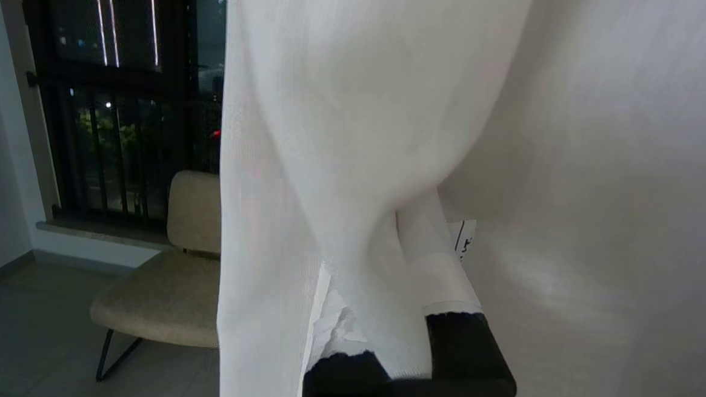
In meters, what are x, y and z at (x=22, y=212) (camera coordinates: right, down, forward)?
(-1.785, 0.074, 2.105)

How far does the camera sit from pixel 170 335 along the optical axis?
55.38 inches

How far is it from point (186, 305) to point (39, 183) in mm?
1261

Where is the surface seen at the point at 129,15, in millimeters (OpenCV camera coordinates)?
(-980, -804, 1718)

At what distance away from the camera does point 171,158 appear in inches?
78.01

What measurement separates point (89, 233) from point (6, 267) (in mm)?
457

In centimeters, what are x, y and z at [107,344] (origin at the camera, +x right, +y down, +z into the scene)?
(-95.8, 57.0, 150.8)

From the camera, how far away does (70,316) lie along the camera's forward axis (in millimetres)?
1864

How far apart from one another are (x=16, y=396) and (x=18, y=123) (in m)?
1.264

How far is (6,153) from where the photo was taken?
1954 mm

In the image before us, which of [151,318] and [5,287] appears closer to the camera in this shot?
[151,318]

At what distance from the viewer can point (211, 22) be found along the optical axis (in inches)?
68.09

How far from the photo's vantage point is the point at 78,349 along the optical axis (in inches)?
67.13

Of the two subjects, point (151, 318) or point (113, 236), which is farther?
point (113, 236)

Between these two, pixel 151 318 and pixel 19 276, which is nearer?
pixel 151 318

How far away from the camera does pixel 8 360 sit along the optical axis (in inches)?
63.93

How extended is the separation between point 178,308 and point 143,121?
967 millimetres

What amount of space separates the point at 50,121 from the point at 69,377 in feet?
4.088

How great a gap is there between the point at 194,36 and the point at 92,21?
1.513 ft

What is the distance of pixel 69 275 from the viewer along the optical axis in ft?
6.944

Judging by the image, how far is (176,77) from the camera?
1806 mm
